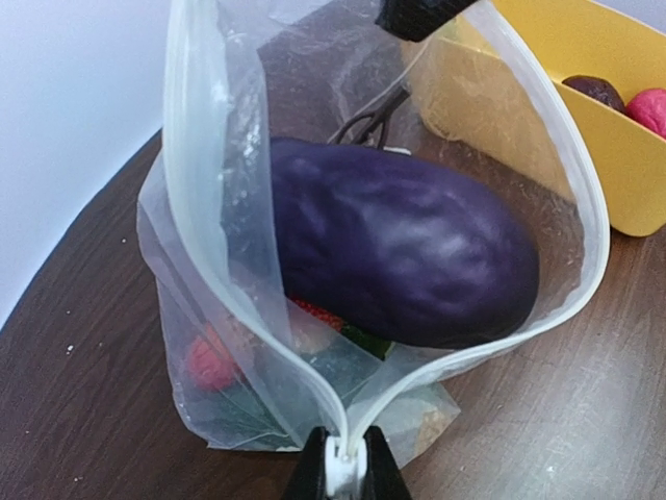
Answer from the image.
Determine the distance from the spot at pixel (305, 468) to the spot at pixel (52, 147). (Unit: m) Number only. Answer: 0.515
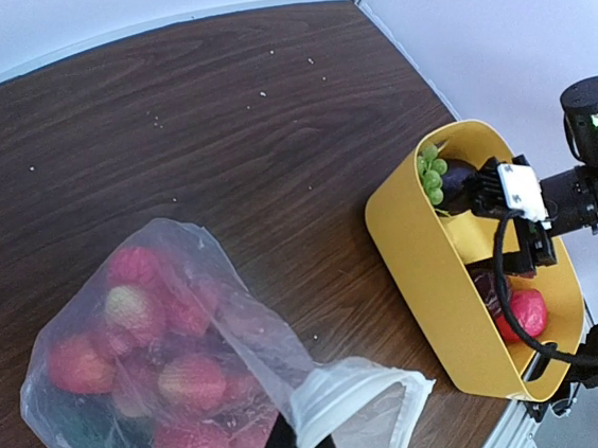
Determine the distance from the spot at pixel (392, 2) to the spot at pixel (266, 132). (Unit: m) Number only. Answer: 0.444
